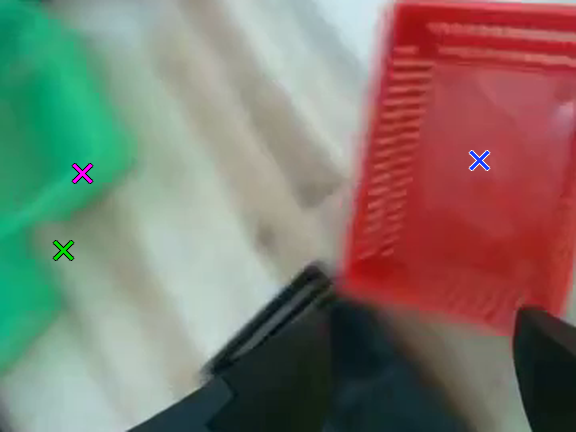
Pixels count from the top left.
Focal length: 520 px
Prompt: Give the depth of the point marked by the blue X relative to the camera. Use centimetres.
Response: The point marked by the blue X lies at roughly 29.4 centimeters from the camera.

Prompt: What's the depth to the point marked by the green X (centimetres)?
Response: The range from the camera to the point marked by the green X is 47.7 centimeters.

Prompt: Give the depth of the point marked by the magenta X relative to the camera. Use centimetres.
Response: The point marked by the magenta X has a depth from the camera of 40.2 centimeters.

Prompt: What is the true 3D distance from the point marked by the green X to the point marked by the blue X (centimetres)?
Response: Taking depth into account, the point marked by the green X and the point marked by the blue X are 35.9 centimeters apart.

